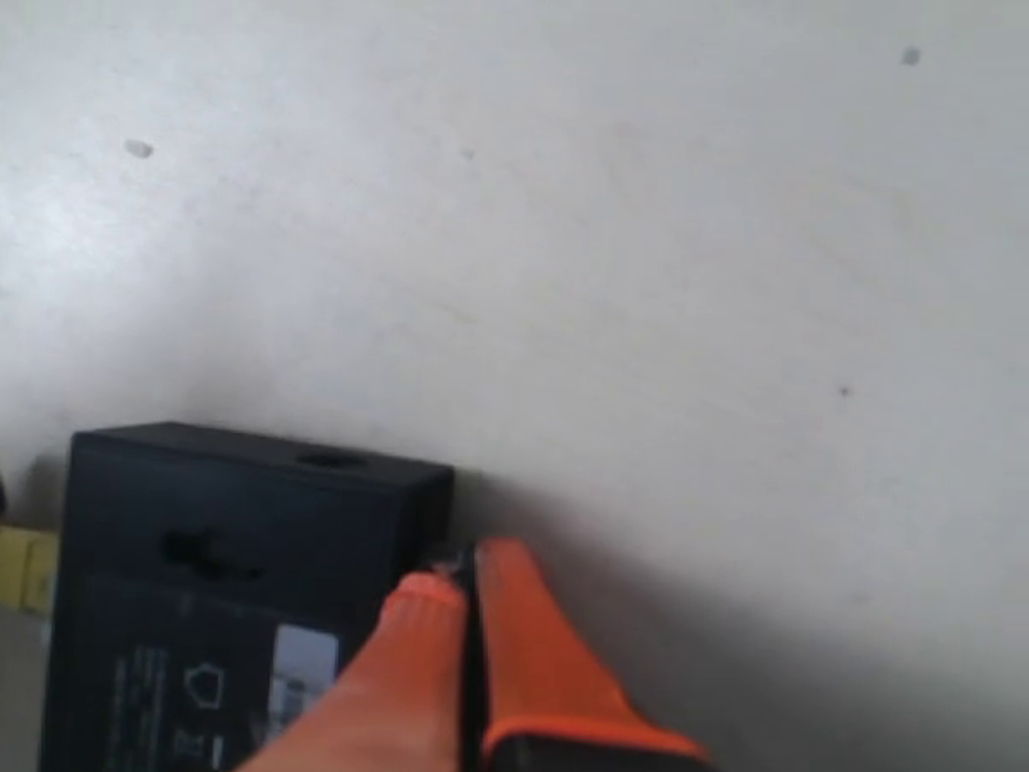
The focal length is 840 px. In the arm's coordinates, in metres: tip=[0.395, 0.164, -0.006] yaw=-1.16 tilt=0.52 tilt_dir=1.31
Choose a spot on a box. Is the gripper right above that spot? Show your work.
Box: at (222, 585)
Going straight down, the gripper lands at: (499, 584)
Gap right in the image ≈ -0.028 m
Gap up in the image ≈ 0.004 m
Image right, in the arm's axes = (cos(yaw), sin(yaw)) = (cos(-1.16), sin(-1.16)) = (0.399, -0.917)
Image up, in the arm's axes = (-sin(yaw), cos(yaw)) = (0.917, 0.399)
Move = gap right × image right + gap up × image up = -0.028 × (0.399, -0.917) + 0.004 × (0.917, 0.399) = (-0.008, 0.027) m
New position = tip + move = (0.395, 0.164) + (-0.008, 0.027) = (0.387, 0.191) m
Length of the move = √((-0.008)² + 0.027²) = 0.028 m
Lined up (within 0.02 m)? 0.028 ≥ 0.02, so no
